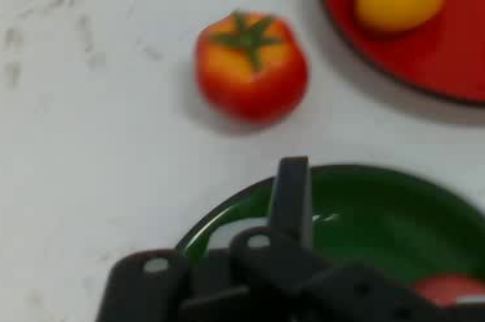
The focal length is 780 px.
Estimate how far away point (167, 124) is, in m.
0.498
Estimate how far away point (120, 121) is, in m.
0.500
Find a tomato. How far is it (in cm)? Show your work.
Pixel: (252, 63)
Opposite edges: (196, 66), (307, 66)
Apparent span = 307 − 196 = 111 px
True span ≈ 6.6 cm
Distance = focal length × true span ÷ apparent span = 780 × 6.6 ÷ 111 = 46.4 cm
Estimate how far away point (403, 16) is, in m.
0.508
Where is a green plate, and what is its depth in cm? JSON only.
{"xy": [392, 220], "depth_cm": 44.3}
